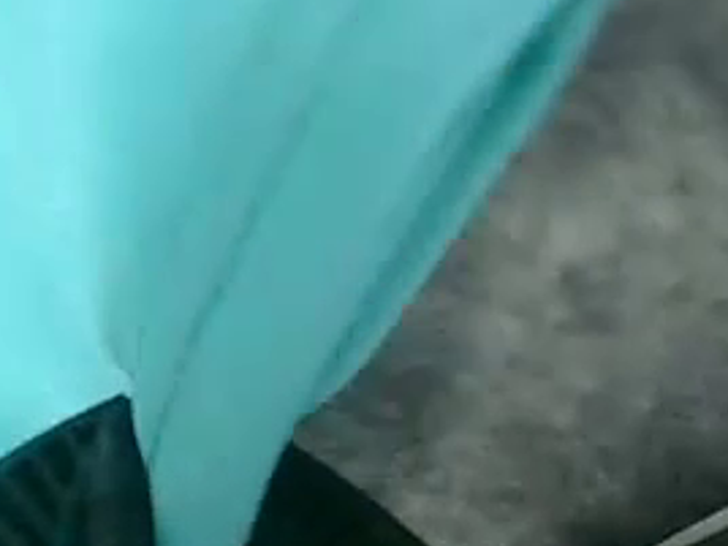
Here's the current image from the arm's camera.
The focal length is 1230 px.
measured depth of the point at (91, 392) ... 0.159 meters
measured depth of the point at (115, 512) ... 0.117 meters
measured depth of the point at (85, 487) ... 0.117 meters
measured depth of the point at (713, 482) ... 0.181 meters
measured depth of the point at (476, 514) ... 0.184 meters
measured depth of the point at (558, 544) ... 0.188 meters
